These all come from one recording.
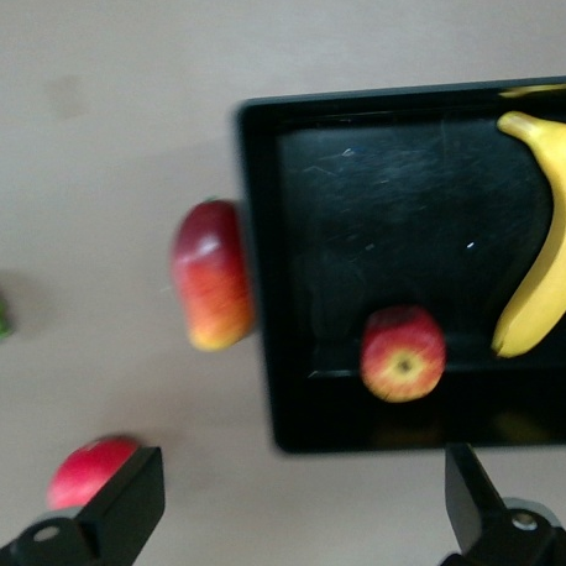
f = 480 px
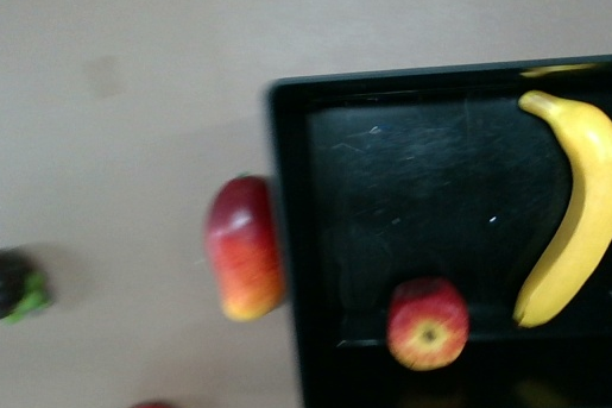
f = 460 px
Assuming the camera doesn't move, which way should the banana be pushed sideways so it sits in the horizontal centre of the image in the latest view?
left
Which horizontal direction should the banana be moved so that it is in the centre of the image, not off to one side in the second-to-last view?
left
